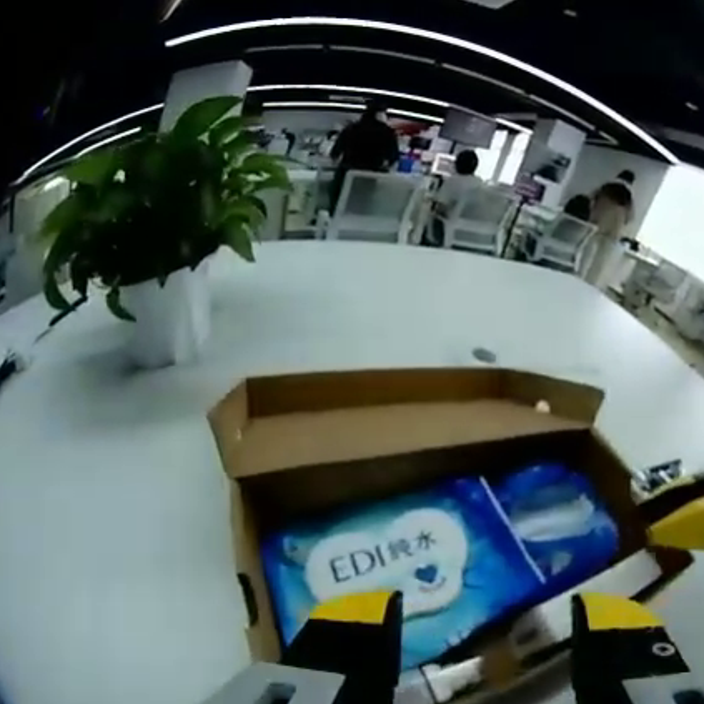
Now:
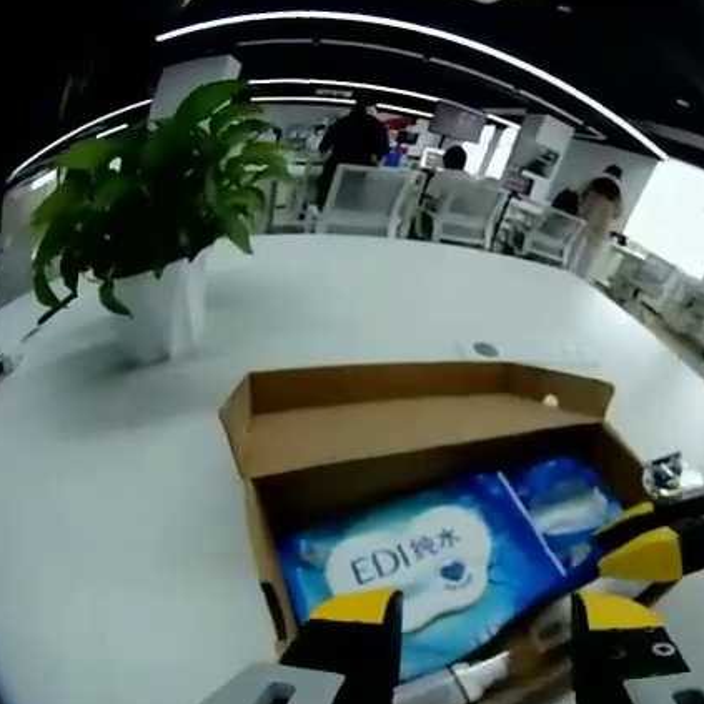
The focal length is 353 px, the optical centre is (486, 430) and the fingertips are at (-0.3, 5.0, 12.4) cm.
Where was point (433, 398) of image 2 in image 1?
[424, 403]
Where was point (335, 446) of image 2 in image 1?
[322, 449]
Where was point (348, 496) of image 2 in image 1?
[332, 497]
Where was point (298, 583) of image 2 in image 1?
[280, 581]
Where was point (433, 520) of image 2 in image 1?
[413, 522]
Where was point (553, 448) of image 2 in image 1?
[539, 454]
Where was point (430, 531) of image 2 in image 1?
[408, 534]
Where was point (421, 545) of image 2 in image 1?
[398, 547]
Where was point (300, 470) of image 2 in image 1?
[285, 471]
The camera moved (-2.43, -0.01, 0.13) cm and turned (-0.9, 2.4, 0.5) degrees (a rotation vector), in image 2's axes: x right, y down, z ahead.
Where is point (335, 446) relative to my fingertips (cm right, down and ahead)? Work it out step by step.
Same point in image 1: (322, 449)
Lens distortion: too large to triangulate
Depth by eye: about 21.3 cm
Right of the camera: about -9.8 cm
Down from the camera: about 1.0 cm
Offset = (right, down, depth) - fingertips = (-9.8, 1.0, 21.3) - (-0.3, 5.0, 12.4) = (-9.5, -4.0, 8.9) cm
Between the fingers? no
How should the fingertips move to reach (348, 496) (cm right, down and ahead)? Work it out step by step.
Same point in image 1: (332, 497)
Lens distortion: too large to triangulate
Depth by eye: about 21.1 cm
Right of the camera: about -8.8 cm
Down from the camera: about 4.2 cm
Offset = (right, down, depth) - fingertips = (-8.8, 4.2, 21.1) - (-0.3, 5.0, 12.4) = (-8.5, -0.8, 8.7) cm
Between the fingers? no
